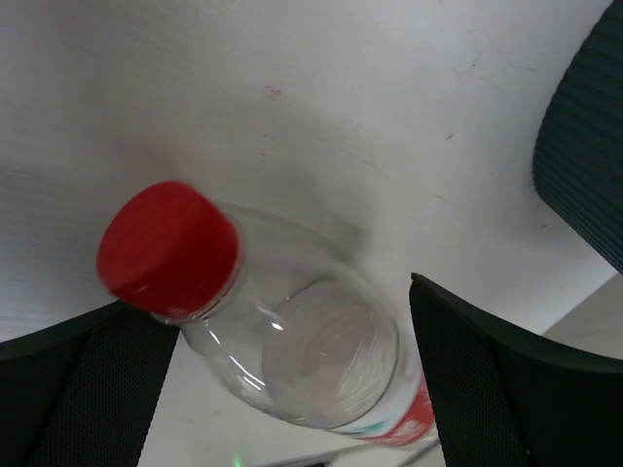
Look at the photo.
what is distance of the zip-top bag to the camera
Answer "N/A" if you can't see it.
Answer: N/A
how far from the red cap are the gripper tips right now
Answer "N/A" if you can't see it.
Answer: 2.7 inches
